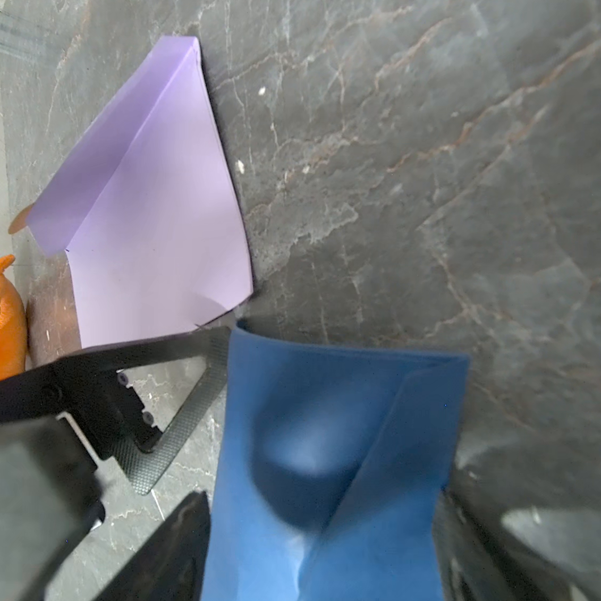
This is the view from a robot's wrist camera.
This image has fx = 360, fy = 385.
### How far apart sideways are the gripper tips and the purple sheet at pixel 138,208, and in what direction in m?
0.107 m to the left

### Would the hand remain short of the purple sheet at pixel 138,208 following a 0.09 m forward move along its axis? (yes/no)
Yes

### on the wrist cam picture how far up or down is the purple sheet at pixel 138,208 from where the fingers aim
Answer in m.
0.044 m up

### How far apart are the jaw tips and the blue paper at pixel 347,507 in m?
0.020 m

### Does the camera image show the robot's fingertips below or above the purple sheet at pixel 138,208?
Below

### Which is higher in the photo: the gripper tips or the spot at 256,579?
The gripper tips

